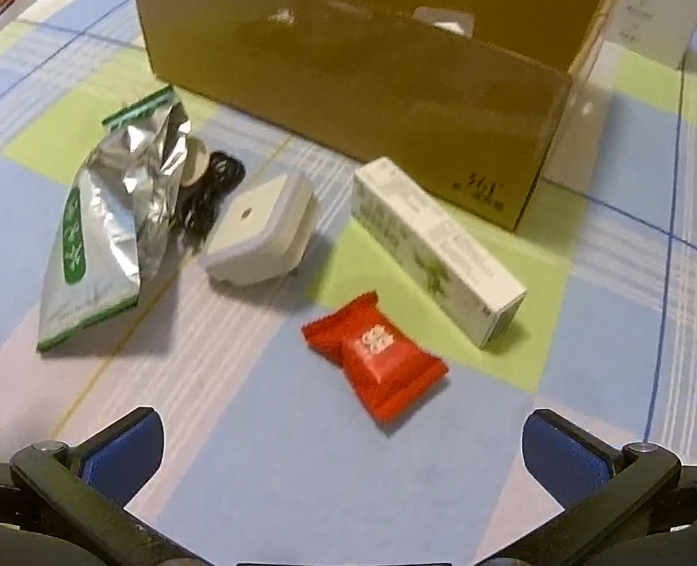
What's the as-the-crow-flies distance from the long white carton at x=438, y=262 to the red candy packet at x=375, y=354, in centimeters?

6.5 centimeters

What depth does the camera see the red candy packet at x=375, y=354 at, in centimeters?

28.5 centimeters

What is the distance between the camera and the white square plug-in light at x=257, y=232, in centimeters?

29.1 centimeters

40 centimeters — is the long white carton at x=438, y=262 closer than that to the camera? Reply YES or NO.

YES

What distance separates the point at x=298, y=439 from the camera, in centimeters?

27.8 centimeters

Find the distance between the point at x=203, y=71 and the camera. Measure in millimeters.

408 millimeters

